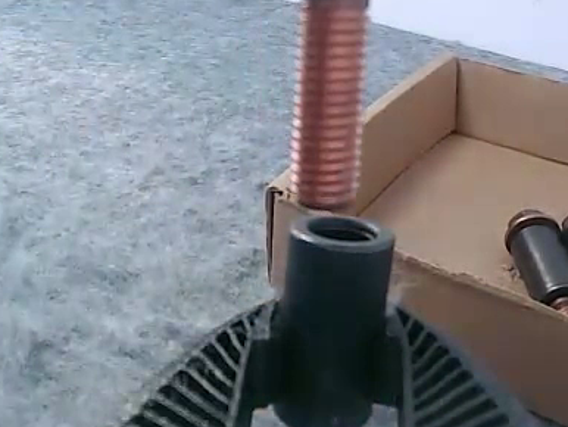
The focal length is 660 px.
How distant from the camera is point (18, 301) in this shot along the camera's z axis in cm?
27.3

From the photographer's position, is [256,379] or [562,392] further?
[562,392]

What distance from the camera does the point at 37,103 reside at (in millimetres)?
417

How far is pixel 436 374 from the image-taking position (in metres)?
0.103

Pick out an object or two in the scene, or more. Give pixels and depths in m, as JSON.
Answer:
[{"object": "black sleeve", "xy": [330, 321], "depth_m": 0.118}]

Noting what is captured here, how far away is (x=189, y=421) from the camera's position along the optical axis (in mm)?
98

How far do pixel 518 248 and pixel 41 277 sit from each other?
0.202 m

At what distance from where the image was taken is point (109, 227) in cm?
31.2

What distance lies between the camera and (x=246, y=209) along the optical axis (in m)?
0.325

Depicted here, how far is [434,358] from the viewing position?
0.353ft

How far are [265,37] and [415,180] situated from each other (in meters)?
0.212

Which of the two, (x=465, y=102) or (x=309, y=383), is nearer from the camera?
(x=309, y=383)

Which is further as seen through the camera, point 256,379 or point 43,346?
point 43,346

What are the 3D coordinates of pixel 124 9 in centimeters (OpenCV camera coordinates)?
(-13.0, -16.8, 56.2)

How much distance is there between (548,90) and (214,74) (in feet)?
0.729

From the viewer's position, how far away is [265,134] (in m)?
0.390

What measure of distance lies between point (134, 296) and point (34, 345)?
0.128 feet

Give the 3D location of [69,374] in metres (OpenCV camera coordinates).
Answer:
(-0.072, 0.055, 0.241)
